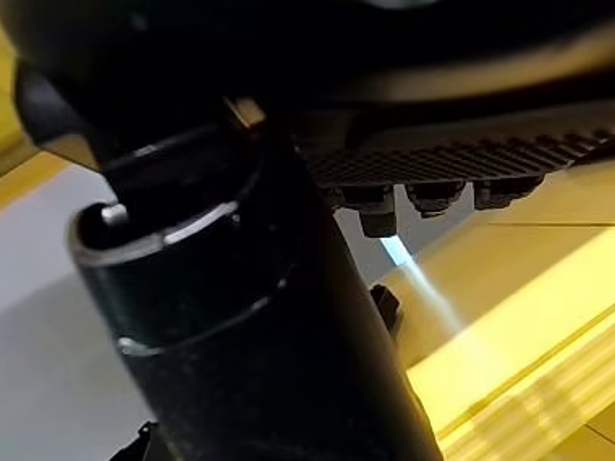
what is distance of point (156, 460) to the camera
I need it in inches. 17.3 in.
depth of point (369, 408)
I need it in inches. 2.4 in.
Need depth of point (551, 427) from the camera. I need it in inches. 10.2 in.
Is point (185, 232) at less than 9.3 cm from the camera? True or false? True.
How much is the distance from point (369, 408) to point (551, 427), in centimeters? 25.6 cm.
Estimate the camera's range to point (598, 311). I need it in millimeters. 270 mm.
